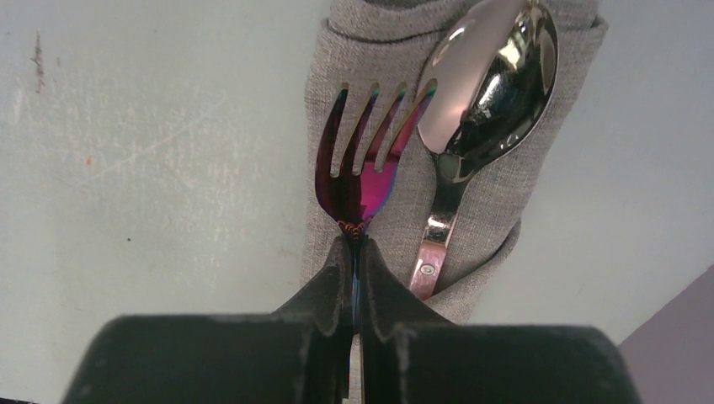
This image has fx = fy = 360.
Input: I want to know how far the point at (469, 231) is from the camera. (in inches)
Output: 5.8 in.
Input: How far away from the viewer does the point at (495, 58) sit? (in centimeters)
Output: 10.6 cm.
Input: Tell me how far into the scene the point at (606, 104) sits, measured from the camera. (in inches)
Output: 5.6 in.
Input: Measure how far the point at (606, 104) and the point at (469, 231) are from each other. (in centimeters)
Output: 7.3 cm.
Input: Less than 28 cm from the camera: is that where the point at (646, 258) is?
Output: Yes.
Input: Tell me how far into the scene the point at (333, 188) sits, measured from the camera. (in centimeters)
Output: 12.1 cm.
